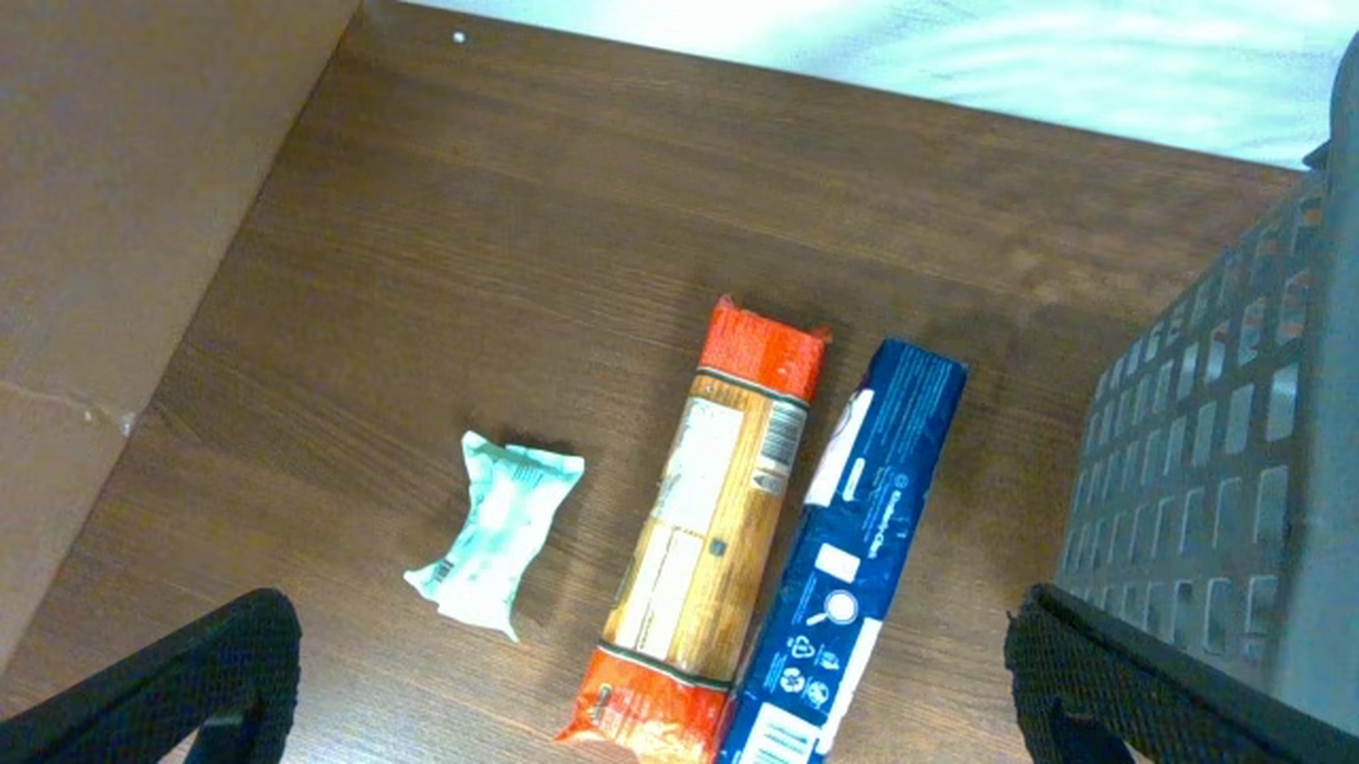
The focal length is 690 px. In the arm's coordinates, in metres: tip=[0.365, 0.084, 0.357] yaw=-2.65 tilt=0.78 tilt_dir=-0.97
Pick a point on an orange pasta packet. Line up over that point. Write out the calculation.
Orange pasta packet: pixel (712, 529)
Spot straight below the gripper: (734, 612)
Error right in the image ≈ -0.013 m
Error up in the image ≈ 0.049 m
Image right, in the arm's axes = (cos(yaw), sin(yaw)) = (cos(-2.65), sin(-2.65)) = (-0.882, -0.472)
Image up, in the arm's axes = (-sin(yaw), cos(yaw)) = (0.472, -0.882)
Move = error right × image right + error up × image up = -0.013 × (-0.882, -0.472) + 0.049 × (0.472, -0.882) = (0.035, -0.037) m
New position = tip + move = (0.365, 0.084) + (0.035, -0.037) = (0.400, 0.047) m
Length of the move = √(0.035² + (-0.037)²) = 0.051 m
Lined up before the move (within 0.02 m)? 0.051 ≥ 0.02, so no
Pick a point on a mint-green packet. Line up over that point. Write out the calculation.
Mint-green packet: pixel (500, 529)
Spot straight below the gripper: (734, 612)
Error right in the image ≈ -0.149 m
Error up in the image ≈ 0.049 m
Image right, in the arm's axes = (cos(yaw), sin(yaw)) = (cos(-2.65), sin(-2.65)) = (-0.882, -0.472)
Image up, in the arm's axes = (-sin(yaw), cos(yaw)) = (0.472, -0.882)
Move = error right × image right + error up × image up = -0.149 × (-0.882, -0.472) + 0.049 × (0.472, -0.882) = (0.155, 0.027) m
New position = tip + move = (0.365, 0.084) + (0.155, 0.027) = (0.520, 0.111) m
Length of the move = √(0.155² + 0.027²) = 0.157 m
Lined up before the move (within 0.02 m)? 0.157 ≥ 0.02, so no
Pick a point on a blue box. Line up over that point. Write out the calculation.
Blue box: pixel (852, 563)
Spot straight below the gripper: (734, 612)
Error right in the image ≈ 0.065 m
Error up in the image ≈ 0.026 m
Image right, in the arm's axes = (cos(yaw), sin(yaw)) = (cos(-2.65), sin(-2.65)) = (-0.882, -0.472)
Image up, in the arm's axes = (-sin(yaw), cos(yaw)) = (0.472, -0.882)
Move = error right × image right + error up × image up = 0.065 × (-0.882, -0.472) + 0.026 × (0.472, -0.882) = (-0.045, -0.054) m
New position = tip + move = (0.365, 0.084) + (-0.045, -0.054) = (0.320, 0.030) m
Length of the move = √((-0.045)² + (-0.054)²) = 0.070 m
Lined up before the move (within 0.02 m)? 0.070 ≥ 0.02, so no
